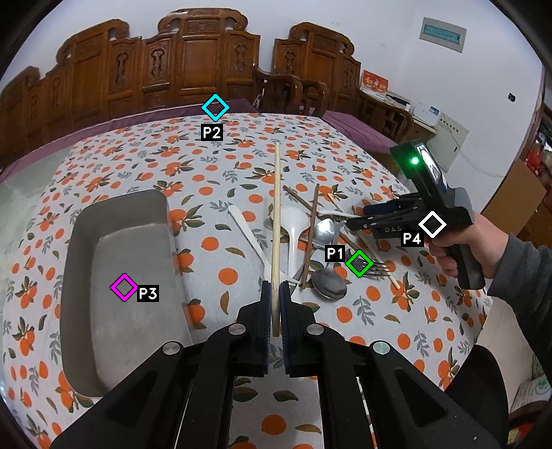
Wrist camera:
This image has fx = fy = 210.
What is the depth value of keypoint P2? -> 37.0 inches
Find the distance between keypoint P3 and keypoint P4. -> 13.4 inches
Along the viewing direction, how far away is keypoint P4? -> 7.2 inches
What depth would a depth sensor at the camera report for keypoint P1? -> 10.4 inches
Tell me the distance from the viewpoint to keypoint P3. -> 7.1 inches
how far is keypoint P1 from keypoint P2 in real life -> 42.1 inches
